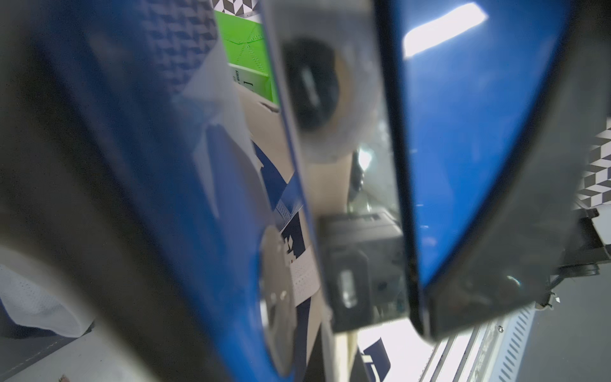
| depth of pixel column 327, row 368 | 65 millimetres |
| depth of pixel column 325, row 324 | 76 millimetres |
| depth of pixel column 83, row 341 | 238 millimetres |
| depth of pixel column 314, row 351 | 72 millimetres |
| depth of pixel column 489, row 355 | 337 millimetres |
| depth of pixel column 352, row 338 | 68 millimetres |
